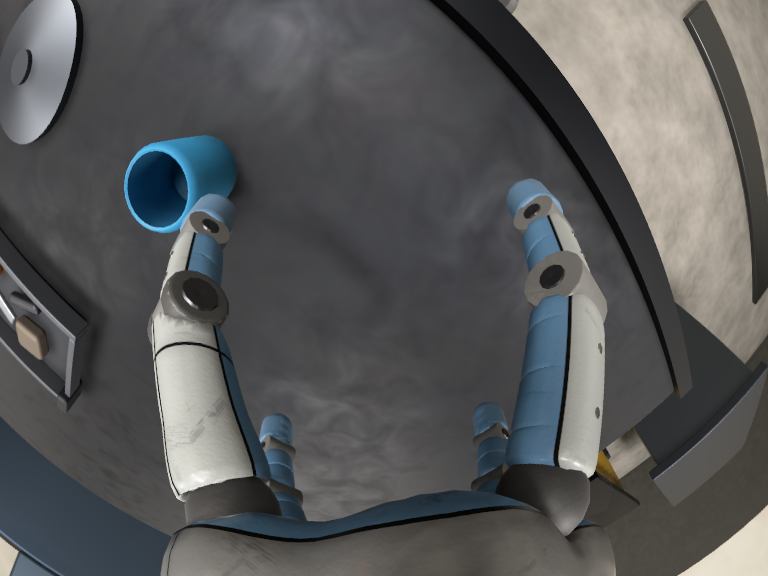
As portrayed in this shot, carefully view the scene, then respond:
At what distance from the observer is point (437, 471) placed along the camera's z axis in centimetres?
40.7

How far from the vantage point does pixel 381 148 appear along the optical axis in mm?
216

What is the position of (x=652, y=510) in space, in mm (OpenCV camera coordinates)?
(2651, 2197, 1934)

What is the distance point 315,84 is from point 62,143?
25.4cm

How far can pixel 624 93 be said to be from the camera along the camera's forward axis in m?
0.90

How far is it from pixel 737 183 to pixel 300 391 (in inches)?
93.55

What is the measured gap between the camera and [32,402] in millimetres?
349

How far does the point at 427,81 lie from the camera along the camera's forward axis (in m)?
0.19

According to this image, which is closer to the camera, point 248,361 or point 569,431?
point 569,431

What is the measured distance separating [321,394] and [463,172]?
0.814 feet

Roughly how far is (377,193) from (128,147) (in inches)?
8.39

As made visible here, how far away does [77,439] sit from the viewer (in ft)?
1.28

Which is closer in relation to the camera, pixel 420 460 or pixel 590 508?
pixel 420 460

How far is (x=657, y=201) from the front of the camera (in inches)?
43.71

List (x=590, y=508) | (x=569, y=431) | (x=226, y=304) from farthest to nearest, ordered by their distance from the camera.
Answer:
(x=590, y=508), (x=226, y=304), (x=569, y=431)

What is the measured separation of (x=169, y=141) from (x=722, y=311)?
2.91 m

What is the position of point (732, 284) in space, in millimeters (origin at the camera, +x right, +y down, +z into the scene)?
(2438, -24, 1371)

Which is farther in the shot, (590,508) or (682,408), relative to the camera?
(590,508)

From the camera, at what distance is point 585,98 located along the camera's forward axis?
3.022ft

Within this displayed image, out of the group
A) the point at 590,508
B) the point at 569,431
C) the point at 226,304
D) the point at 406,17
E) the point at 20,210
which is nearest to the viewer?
the point at 569,431

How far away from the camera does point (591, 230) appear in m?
0.25

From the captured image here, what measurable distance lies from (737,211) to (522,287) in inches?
88.39

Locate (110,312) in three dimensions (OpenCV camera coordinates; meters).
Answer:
(-0.291, 0.026, 0.265)
